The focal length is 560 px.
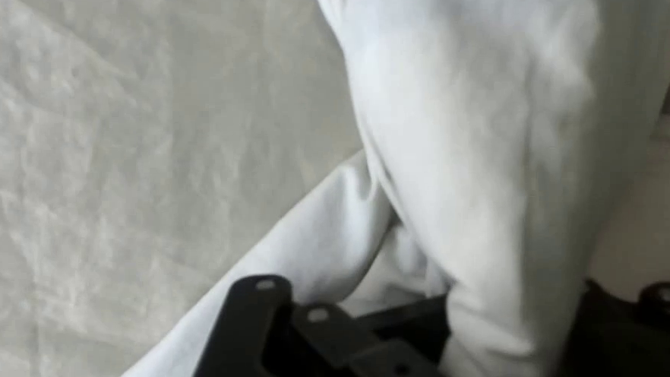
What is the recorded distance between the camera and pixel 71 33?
138 millimetres

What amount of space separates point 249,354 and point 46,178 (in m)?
0.076

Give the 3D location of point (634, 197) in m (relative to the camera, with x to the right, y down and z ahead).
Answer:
(0.090, 0.003, 0.160)

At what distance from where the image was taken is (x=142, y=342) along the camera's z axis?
15.9 cm

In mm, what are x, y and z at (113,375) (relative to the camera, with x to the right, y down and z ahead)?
(-60, 51, 160)

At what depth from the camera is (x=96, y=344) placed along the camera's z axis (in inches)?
6.20

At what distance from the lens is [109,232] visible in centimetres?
15.0

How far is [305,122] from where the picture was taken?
15.1 centimetres

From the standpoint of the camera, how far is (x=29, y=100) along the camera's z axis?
0.140m

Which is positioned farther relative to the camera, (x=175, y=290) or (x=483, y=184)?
(x=175, y=290)

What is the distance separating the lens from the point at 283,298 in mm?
121

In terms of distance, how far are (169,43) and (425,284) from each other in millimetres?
86

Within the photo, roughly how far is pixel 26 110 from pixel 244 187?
0.053m

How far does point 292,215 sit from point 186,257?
0.100ft

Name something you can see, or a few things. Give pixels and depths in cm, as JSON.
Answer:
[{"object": "beddings", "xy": [474, 121], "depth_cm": 10.6}]

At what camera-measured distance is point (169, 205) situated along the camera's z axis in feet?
0.491

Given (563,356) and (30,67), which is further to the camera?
(30,67)
